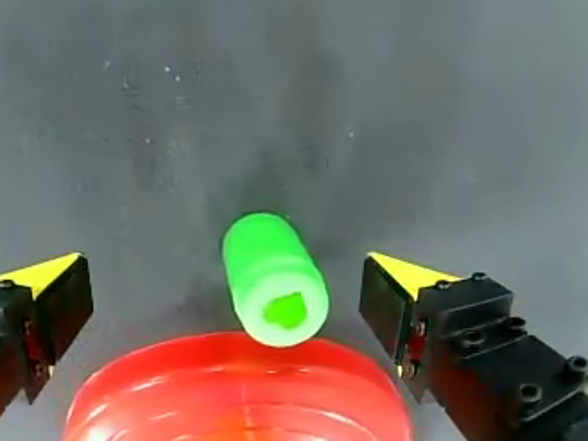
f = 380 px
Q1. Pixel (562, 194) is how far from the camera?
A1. 0.169 metres

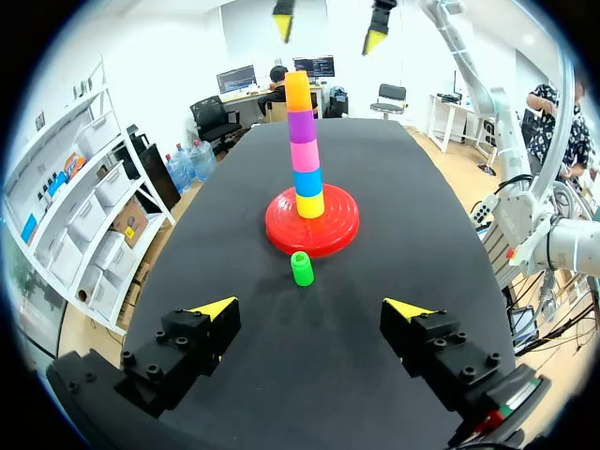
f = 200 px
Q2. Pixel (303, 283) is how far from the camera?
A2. 0.278 metres

